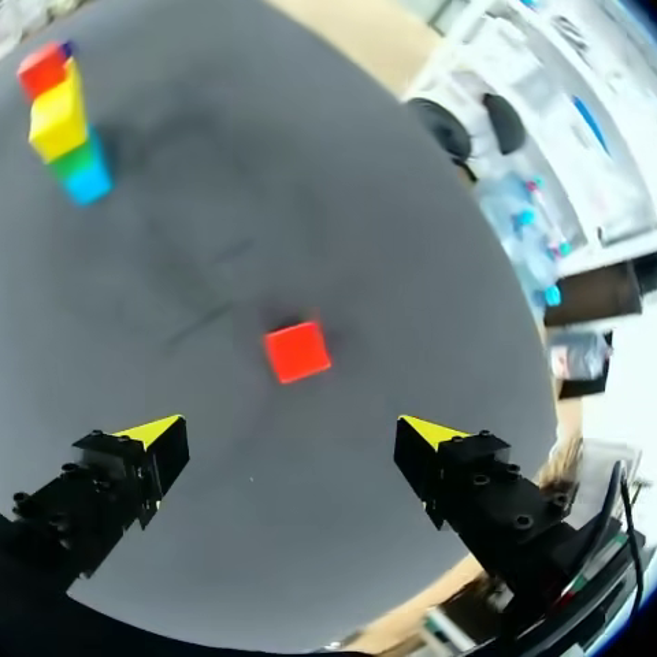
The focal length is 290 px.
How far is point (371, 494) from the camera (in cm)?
19.4
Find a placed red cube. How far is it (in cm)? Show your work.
Position in the image: (294, 348)
Endpoints: (270, 361), (323, 343)
Size in the image = sqrt((323 - 270)^2 + (361 - 343)^2) = 56 px
Actual size ≈ 3.2 cm
Distance = focal length * actual size / size in the image = 290 * 3.2 / 56 = 16.6 cm
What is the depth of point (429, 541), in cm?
20.1
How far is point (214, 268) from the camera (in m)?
0.19
